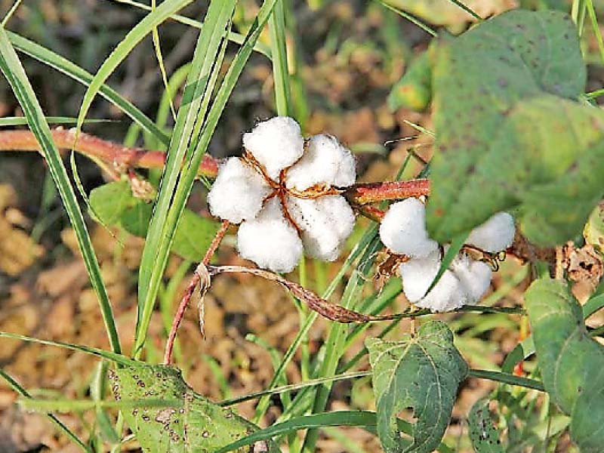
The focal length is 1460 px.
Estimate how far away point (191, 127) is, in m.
0.652
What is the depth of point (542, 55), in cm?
53.9
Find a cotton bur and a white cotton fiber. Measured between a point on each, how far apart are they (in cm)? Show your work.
Cotton bur: at (286, 195), depth ≈ 65.2 cm
White cotton fiber: at (270, 239), depth ≈ 63.6 cm
Offset in the image plane ≈ 2.1 cm
Depth offset = 65.2 - 63.6 = 1.6 cm
Straight-line distance = √(offset in the image plane² + depth offset²) = √(2.1² + 1.6²) = 2.6 cm
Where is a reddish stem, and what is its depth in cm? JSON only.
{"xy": [191, 291], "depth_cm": 64.8}
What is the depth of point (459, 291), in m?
0.644
